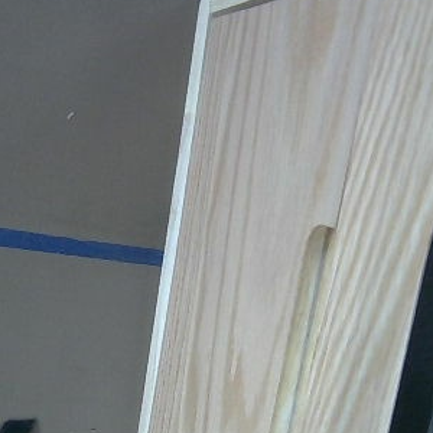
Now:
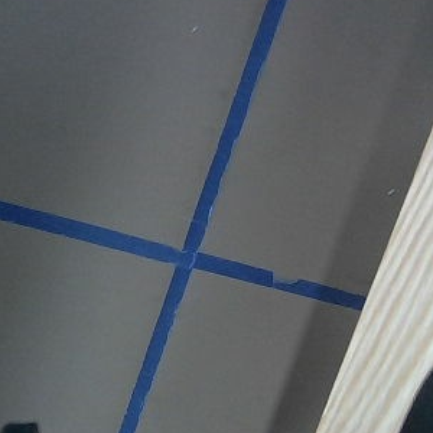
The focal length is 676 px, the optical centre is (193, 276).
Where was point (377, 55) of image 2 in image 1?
out of view
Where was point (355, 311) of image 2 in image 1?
[63, 256]
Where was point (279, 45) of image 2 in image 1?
out of view
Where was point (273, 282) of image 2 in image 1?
out of view
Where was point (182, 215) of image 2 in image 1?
out of view
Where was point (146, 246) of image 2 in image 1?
out of view
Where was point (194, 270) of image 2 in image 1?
out of view
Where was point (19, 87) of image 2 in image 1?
out of view
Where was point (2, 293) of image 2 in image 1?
out of view
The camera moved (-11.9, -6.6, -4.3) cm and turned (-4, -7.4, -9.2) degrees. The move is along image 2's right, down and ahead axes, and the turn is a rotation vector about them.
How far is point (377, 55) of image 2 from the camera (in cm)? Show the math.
Match in image 1: out of view, so can't triangulate
Estimated depth ≈ 36.7 cm
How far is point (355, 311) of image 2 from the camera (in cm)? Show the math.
Match in image 1: (63, 256)
Lens distortion: small
Without the rotation = (63, 256) rotated by (4, 7.4, 9.2) degrees = (160, 196)
Shift in x = 160 − 355 = -195 px
Pixels from centre = 160 − 193 = -33 px
Depth = (focal length × move right − pixels from centre × move ahead) ÷ shift = (676 × (-11.9) − (-33) × (-4.3)) ÷ (-195) = (-8044.4 − 141.9) ÷ (-195) = -8186.3 ÷ (-195) = 42.0 cm
